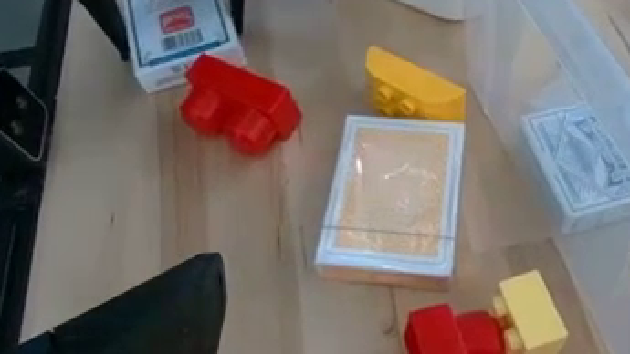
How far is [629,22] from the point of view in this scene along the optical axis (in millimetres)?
364

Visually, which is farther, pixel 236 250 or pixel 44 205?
pixel 44 205

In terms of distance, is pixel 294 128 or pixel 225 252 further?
pixel 294 128

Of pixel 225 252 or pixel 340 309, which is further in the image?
pixel 225 252

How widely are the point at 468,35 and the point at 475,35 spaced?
1.6cm

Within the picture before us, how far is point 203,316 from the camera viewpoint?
0.322 feet

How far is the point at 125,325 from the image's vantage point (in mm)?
79

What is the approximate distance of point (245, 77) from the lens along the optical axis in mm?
345

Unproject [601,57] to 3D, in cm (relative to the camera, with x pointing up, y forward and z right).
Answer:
(4.2, 20.0, 10.1)

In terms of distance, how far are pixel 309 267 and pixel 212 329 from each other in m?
0.207

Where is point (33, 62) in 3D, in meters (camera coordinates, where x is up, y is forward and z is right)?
(0.076, 0.422, -0.184)

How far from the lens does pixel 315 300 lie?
0.979 feet

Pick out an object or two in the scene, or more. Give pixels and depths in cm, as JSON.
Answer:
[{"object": "tan card pack", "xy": [393, 196], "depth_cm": 30.3}]

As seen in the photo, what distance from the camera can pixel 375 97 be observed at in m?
0.346

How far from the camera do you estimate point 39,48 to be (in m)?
0.429

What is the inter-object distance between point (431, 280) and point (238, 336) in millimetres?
98

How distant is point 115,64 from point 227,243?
0.540 feet

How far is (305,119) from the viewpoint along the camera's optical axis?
0.362 metres
